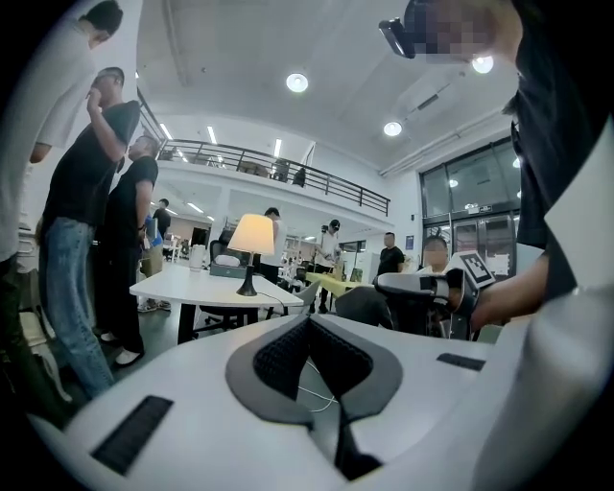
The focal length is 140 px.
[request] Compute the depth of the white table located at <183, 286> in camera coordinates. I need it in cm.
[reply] 49cm
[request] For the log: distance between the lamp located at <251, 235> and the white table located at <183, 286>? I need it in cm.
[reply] 37cm
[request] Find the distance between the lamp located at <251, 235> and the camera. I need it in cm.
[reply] 57cm
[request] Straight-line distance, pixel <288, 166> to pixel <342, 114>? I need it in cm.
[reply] 241cm
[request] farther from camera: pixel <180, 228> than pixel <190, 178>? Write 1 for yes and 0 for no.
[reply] 1
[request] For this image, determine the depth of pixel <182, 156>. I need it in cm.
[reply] 295cm
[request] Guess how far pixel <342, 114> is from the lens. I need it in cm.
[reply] 350cm
